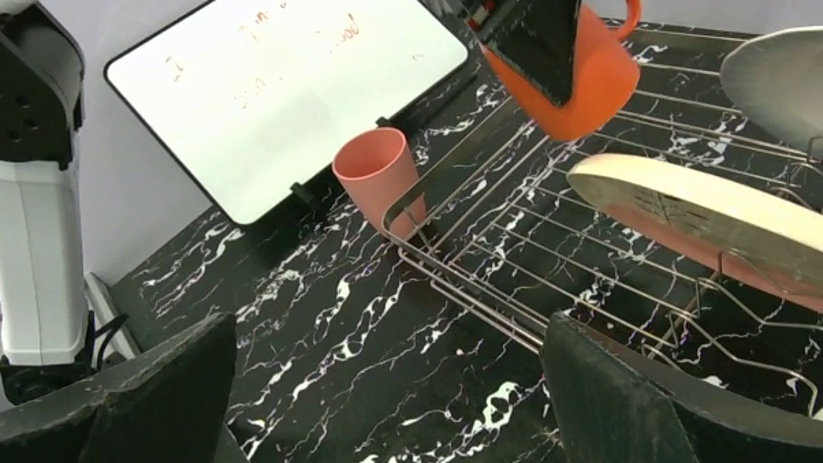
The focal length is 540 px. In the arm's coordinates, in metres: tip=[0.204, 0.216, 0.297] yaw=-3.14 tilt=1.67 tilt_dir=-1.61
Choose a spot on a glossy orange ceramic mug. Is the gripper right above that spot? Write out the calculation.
Glossy orange ceramic mug: at (606, 68)
Spot straight below the gripper: below the picture
Offset right in the picture ≈ 0.127 m
Offset up in the picture ≈ 0.269 m
Picture right, in the arm's axes = (cos(yaw), sin(yaw)) = (cos(-3.14), sin(-3.14)) = (-1.000, -0.002)
Picture up, in the arm's axes = (-sin(yaw), cos(yaw)) = (0.002, -1.000)
Move = offset right * picture right + offset up * picture up = 0.127 * (-1.000, -0.002) + 0.269 * (0.002, -1.000) = (-0.126, -0.269) m
New position = tip + move = (0.204, 0.216) + (-0.126, -0.269) = (0.078, -0.053) m
Length of the move = sqrt((-0.126)^2 + (-0.269)^2) = 0.297 m
Lined up (within 0.02 m)? 0.297 >= 0.02, so no
